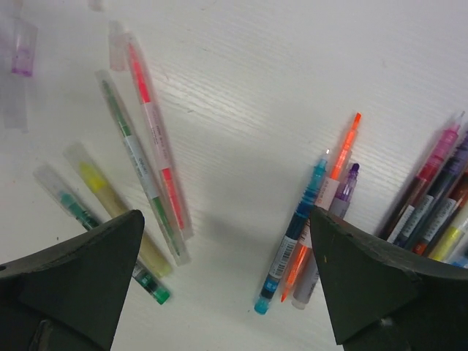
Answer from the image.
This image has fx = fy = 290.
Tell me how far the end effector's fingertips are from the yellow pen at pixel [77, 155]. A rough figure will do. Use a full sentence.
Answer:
The gap from the gripper tips to the yellow pen at pixel [77, 155] is around 14 centimetres.
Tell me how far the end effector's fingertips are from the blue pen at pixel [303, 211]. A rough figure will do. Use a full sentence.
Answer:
The gap from the gripper tips to the blue pen at pixel [303, 211] is around 7 centimetres.
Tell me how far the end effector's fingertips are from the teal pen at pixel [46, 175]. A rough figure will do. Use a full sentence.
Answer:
The gap from the gripper tips to the teal pen at pixel [46, 175] is around 16 centimetres.
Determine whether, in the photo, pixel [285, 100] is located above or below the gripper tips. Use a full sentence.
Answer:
In the photo, pixel [285, 100] is above the gripper tips.
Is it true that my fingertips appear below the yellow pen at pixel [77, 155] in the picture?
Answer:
Yes.
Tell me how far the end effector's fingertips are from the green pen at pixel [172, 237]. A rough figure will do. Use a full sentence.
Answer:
The gap from the gripper tips to the green pen at pixel [172, 237] is around 8 centimetres.
